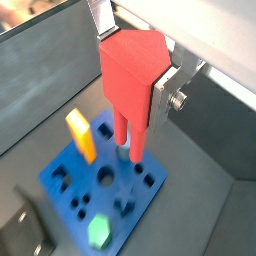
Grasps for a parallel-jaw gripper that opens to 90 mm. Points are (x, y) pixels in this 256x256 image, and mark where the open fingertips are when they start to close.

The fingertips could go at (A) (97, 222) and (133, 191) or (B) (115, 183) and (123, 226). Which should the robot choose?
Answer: B

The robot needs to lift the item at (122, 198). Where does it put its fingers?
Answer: [[119, 185], [131, 217]]

